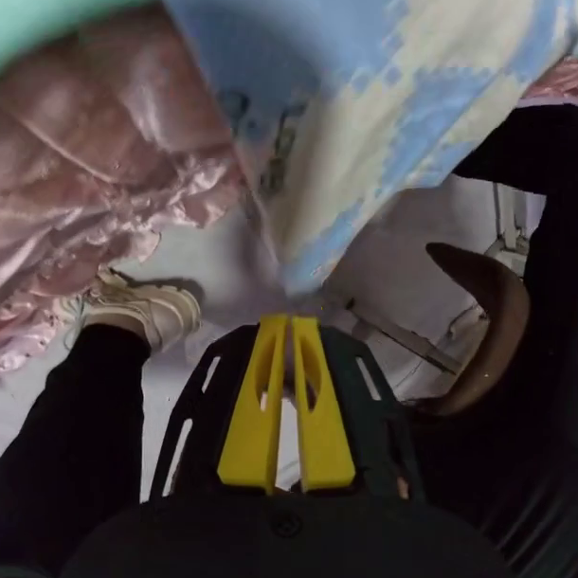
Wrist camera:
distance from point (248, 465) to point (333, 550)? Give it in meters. 0.031 m
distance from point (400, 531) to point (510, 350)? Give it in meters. 0.191 m
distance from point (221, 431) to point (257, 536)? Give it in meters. 0.033 m
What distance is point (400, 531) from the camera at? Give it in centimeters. 3.8 cm
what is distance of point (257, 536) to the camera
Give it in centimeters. 3.8 cm
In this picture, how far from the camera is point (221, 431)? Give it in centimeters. 6.7 cm
